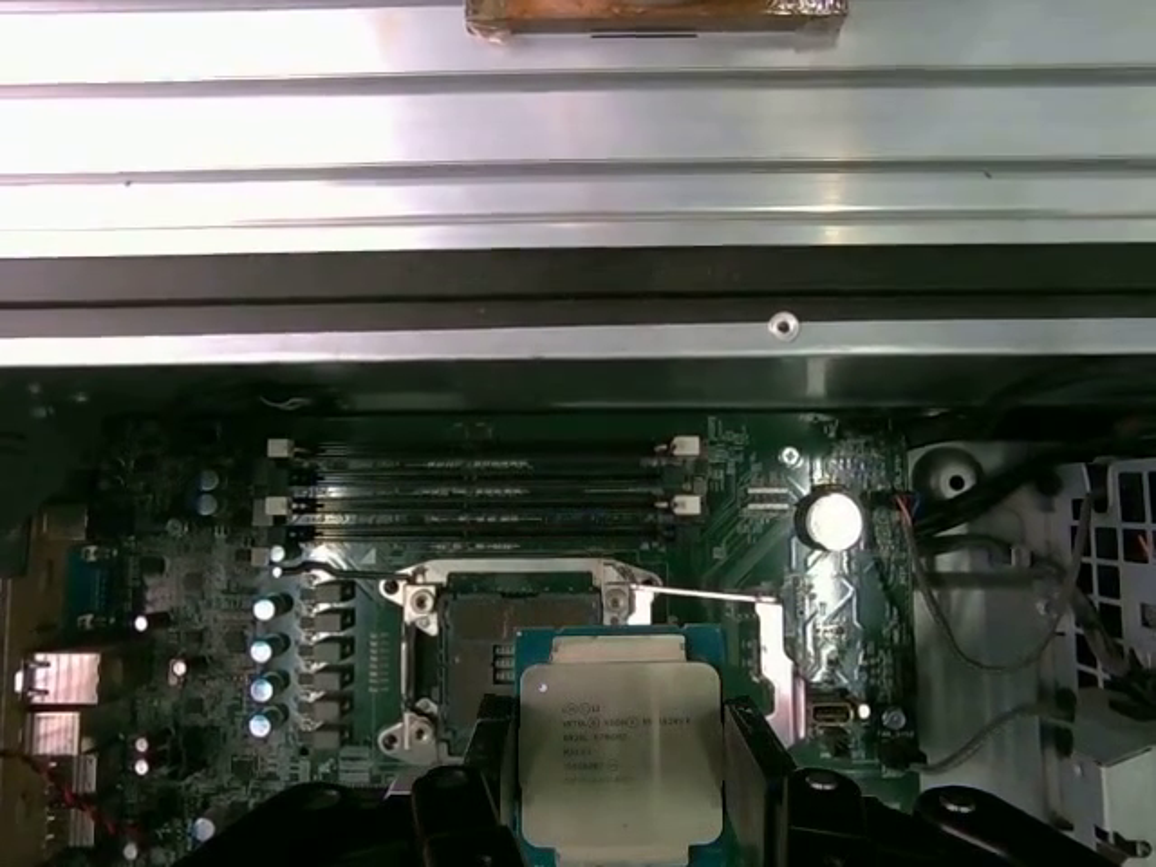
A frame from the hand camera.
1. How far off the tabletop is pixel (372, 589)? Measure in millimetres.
17 mm
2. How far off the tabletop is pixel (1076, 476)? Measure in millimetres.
17 mm
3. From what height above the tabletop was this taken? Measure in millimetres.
281 mm
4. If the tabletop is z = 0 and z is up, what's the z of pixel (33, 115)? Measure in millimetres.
0 mm
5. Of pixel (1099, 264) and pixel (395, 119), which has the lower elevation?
Pixel (395, 119)
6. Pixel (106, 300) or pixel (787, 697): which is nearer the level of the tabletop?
Pixel (787, 697)
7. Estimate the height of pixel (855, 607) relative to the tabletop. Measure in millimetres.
15 mm
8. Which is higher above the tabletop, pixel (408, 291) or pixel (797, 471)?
Pixel (408, 291)
